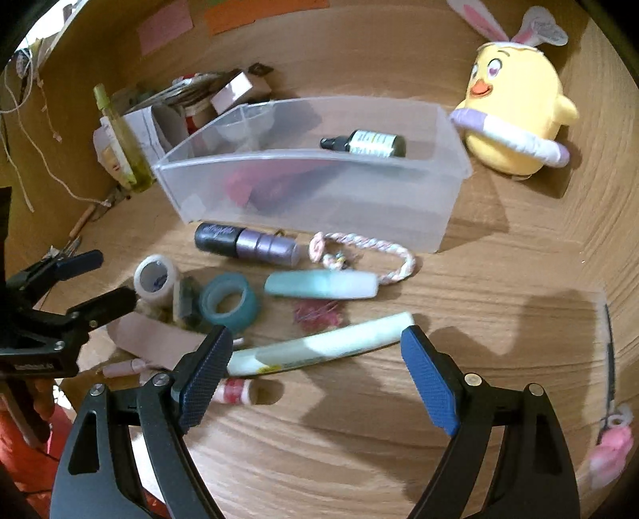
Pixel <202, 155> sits 24cm from the camera.
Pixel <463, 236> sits 18cm from the camera.
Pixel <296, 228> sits 20cm from the camera.
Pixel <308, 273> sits 16cm from the camera.
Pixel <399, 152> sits 22cm from the camera.
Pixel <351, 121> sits 25cm from the camera.
